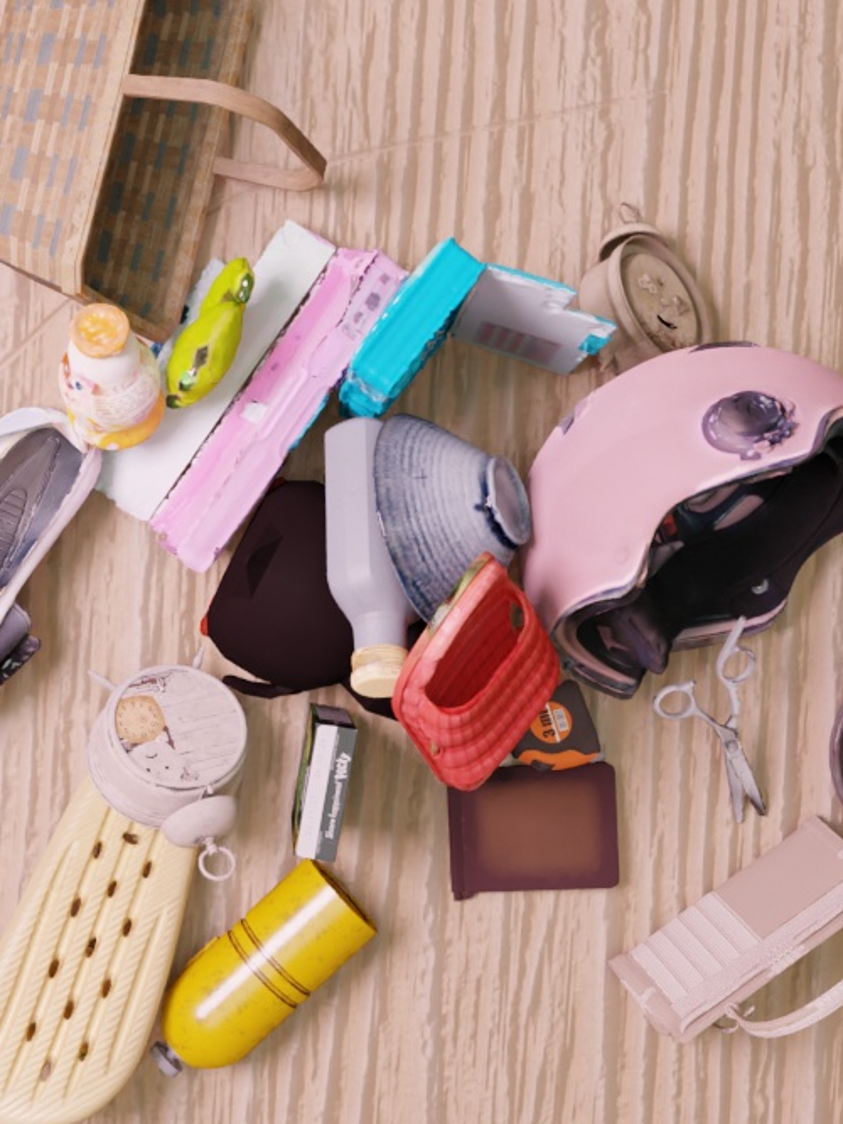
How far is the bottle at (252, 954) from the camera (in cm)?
102.8
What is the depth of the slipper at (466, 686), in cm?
91.4
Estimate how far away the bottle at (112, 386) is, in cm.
95.4
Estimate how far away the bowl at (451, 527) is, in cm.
91.3
